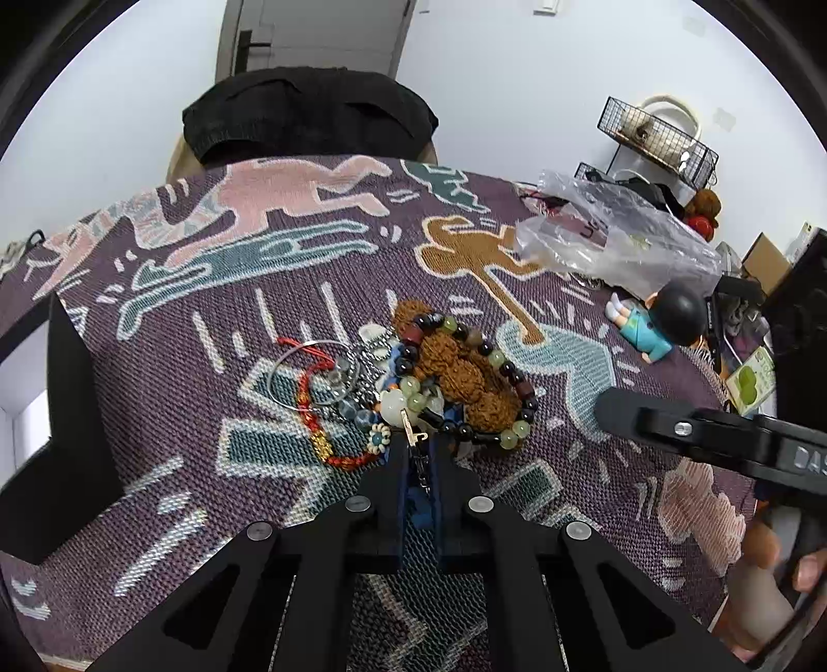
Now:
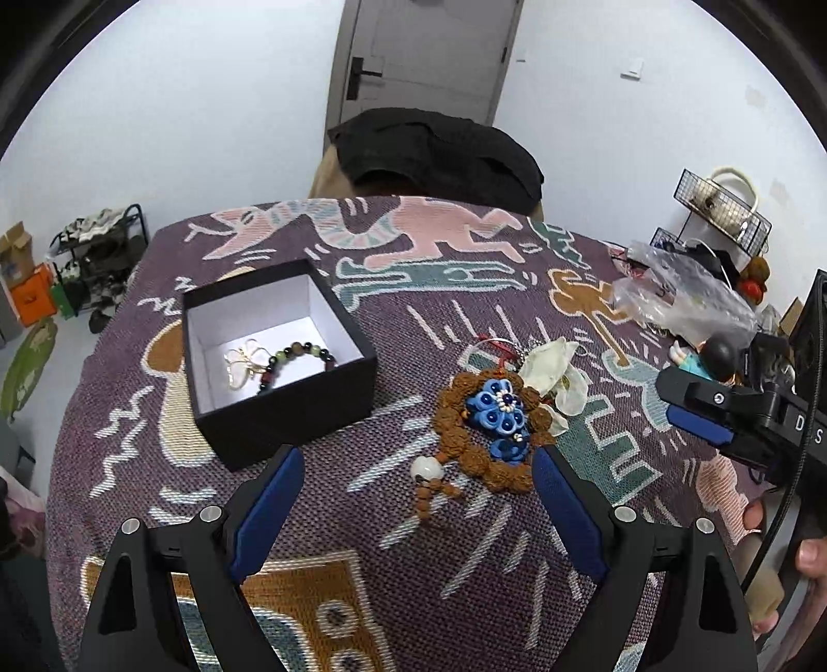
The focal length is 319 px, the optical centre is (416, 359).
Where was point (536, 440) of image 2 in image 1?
hidden
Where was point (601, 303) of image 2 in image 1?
[501, 253]
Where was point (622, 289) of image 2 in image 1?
[528, 232]
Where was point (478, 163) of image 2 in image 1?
[348, 111]
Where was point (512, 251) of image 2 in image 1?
[374, 203]
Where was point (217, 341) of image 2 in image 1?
[19, 408]
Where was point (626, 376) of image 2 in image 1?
[538, 359]
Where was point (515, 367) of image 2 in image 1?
[329, 384]
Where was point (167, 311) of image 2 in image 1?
out of view
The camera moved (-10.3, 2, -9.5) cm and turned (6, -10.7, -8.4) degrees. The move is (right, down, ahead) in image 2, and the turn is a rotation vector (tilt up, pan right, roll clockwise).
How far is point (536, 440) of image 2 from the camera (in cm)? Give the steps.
Same point in image 1: hidden, so can't triangulate
Depth ≈ 20.5 cm
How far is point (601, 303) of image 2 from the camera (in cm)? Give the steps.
Same point in image 1: (501, 253)
Lens distortion: too large to triangulate
Depth ≈ 38.7 cm
